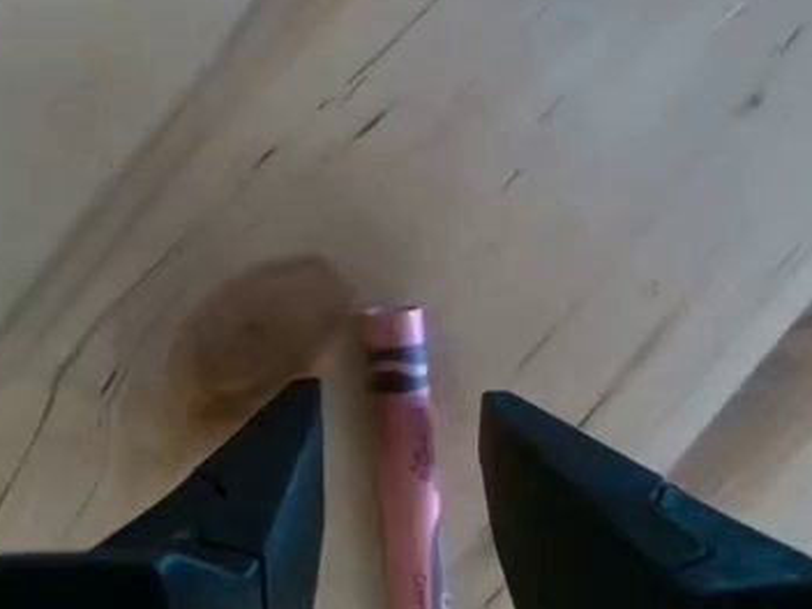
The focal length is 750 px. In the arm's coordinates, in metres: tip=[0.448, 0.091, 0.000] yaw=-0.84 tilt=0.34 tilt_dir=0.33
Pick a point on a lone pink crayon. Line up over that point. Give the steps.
Lone pink crayon: at (407, 508)
Going straight down, the gripper lands at: (417, 414)
Offset right in the image: about -0.001 m
Offset up in the image: about -0.015 m
Image right, in the arm's axes = (cos(yaw), sin(yaw)) = (cos(-0.84), sin(-0.84)) = (0.667, -0.745)
Image up, in the arm's axes = (-sin(yaw), cos(yaw)) = (0.745, 0.667)
Move = offset right * image right + offset up * image up = -0.001 * (0.667, -0.745) + (-0.015) * (0.745, 0.667) = (-0.012, -0.009) m
Target = tip + move = (0.448, 0.091) + (-0.012, -0.009) = (0.436, 0.082) m
Distance to move = sqrt((-0.012)^2 + (-0.009)^2) = 0.015 m
Lined up before moving (within 0.02 m)? 0.015 < 0.02, so yes
